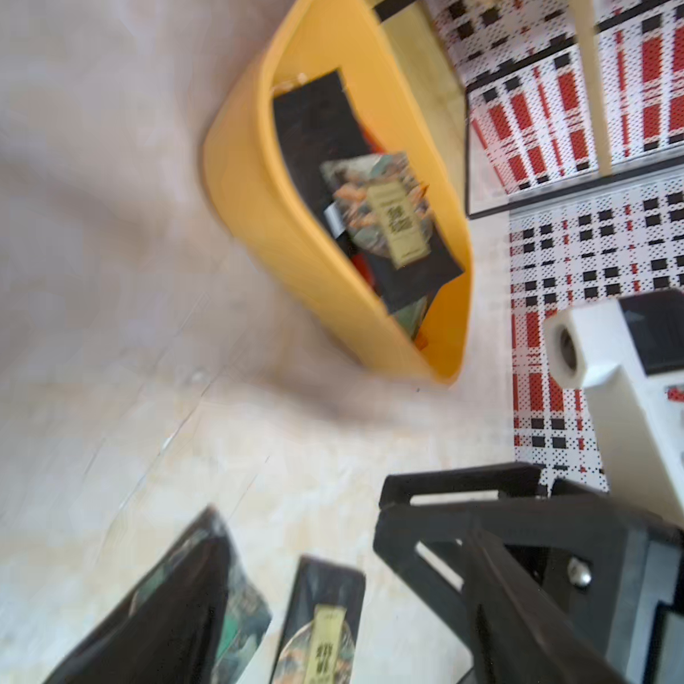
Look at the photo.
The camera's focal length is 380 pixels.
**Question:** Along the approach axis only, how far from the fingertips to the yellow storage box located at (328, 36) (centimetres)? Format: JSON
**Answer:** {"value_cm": 23.7}

